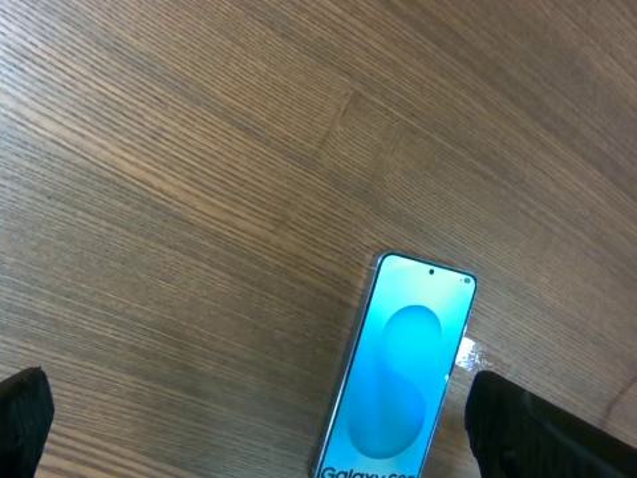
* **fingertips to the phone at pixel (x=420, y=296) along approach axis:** 13.8 cm
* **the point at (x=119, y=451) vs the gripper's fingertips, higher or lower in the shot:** lower
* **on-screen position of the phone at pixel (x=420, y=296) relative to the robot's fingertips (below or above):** above
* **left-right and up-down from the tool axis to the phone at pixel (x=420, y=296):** right by 9.0 cm / down by 6.7 cm
